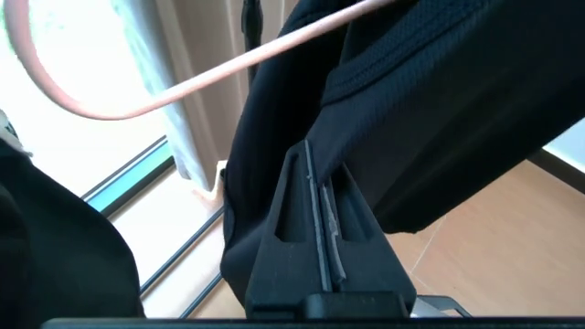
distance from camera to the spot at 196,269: 42 inches
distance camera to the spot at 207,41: 27 inches
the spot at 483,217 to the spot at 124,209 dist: 58 inches
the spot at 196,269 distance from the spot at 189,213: 9 inches
